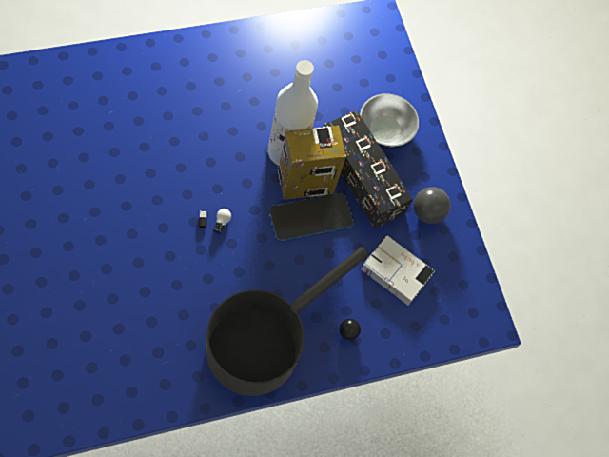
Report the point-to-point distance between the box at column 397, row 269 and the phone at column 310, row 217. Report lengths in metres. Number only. 0.20
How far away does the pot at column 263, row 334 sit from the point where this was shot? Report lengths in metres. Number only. 1.74
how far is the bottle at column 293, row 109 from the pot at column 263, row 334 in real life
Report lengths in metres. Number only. 0.41
